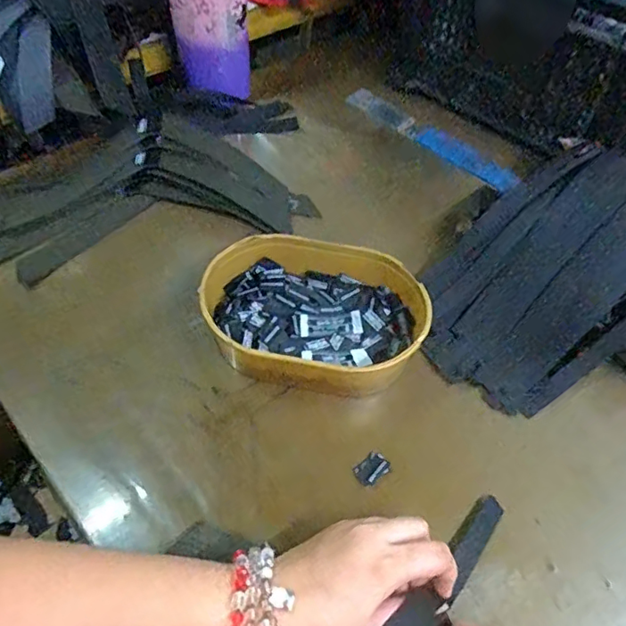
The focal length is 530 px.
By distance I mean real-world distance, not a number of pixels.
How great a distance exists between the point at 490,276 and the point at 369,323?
12.4 centimetres

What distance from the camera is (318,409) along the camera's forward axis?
46.0 cm

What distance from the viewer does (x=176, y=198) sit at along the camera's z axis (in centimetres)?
58.4

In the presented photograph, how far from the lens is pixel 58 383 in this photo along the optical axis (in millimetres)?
514

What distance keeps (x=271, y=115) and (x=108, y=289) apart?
308 millimetres

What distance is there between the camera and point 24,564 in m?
0.31

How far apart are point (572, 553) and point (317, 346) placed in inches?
9.76

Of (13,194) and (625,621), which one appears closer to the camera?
(625,621)

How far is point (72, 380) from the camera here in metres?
0.51

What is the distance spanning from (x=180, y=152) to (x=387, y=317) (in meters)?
0.30

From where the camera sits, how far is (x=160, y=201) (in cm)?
58.2

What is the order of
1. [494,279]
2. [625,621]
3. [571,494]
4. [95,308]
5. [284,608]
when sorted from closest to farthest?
[284,608], [625,621], [571,494], [494,279], [95,308]

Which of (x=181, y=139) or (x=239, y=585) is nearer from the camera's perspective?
(x=239, y=585)

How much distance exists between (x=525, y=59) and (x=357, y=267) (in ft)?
1.07

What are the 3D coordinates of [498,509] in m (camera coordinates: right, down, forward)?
(0.138, 0.145, 0.393)

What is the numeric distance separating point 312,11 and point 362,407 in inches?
21.63

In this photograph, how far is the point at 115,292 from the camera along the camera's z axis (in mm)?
546

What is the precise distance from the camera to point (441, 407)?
0.45 metres

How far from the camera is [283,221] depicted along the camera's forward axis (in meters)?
0.57

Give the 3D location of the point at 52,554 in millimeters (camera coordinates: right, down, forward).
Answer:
(-160, 148, 327)

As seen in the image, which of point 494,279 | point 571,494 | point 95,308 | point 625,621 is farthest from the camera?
point 95,308

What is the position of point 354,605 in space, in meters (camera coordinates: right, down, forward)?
(0.024, 0.172, 0.314)
